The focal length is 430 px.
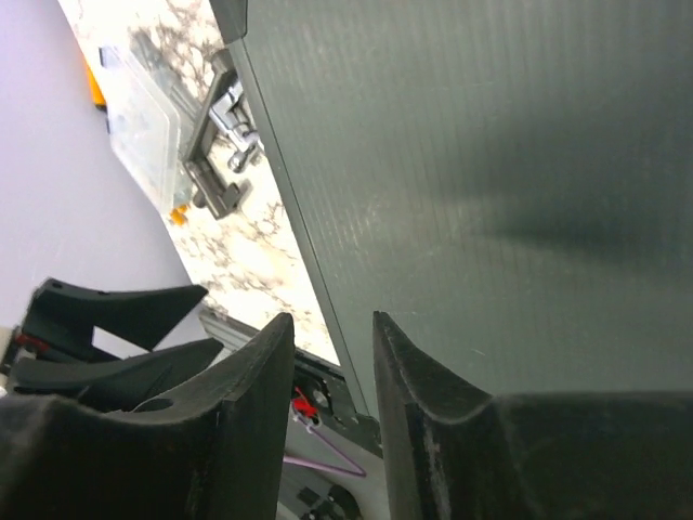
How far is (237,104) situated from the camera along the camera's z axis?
0.410 meters

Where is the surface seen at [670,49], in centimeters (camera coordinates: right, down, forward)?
(8.4, -5.6, 10.9)

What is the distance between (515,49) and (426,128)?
1.71 inches

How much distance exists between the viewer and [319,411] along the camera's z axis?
2.152 feet

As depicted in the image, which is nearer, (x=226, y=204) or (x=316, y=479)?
(x=226, y=204)

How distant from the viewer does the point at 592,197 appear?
0.455 feet

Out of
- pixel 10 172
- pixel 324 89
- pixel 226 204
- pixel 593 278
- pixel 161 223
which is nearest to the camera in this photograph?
pixel 593 278

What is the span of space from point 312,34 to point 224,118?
255mm

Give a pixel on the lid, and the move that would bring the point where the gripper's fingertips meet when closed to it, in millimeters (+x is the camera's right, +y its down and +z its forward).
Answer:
(487, 163), offset (57, -57, 8)

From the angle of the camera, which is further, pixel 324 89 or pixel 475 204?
pixel 324 89

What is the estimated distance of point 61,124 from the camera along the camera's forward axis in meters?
0.669

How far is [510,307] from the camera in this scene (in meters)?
0.180

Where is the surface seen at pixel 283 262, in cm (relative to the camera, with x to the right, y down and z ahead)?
(-8.1, -0.1, 51.6)

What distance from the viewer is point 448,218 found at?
0.591ft

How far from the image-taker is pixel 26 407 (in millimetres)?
34

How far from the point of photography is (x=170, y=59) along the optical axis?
47.2 cm

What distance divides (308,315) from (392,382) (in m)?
0.464

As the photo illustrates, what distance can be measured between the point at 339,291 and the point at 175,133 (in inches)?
13.07
